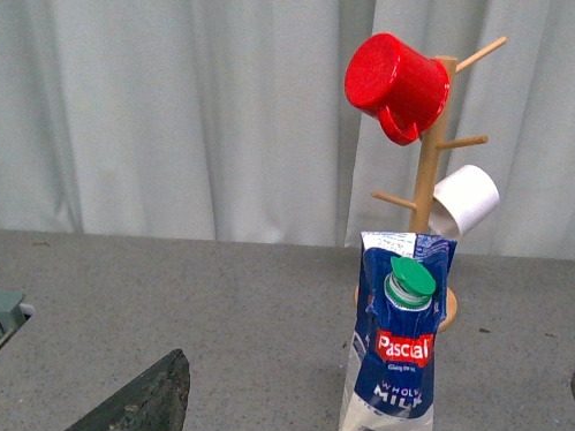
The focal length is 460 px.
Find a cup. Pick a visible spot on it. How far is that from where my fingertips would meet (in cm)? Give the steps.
Where the fingertips would meet: at (381, 367), depth ≈ 10.2 cm
Cup: at (395, 85), depth ≈ 38.3 cm
Forward = object depth - fingertip depth = 38.3 - 10.2 = 28.1 cm
Right of the fingertips ≈ 4.1 cm
Down from the fingertips ≈ -18.4 cm
Total distance = √(forward² + right² + down²) = √(28.1² + 4.1² + (-18.4)²) = 33.8 cm
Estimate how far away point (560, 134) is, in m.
0.61
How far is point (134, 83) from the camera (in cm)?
58.9
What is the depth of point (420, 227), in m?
0.53
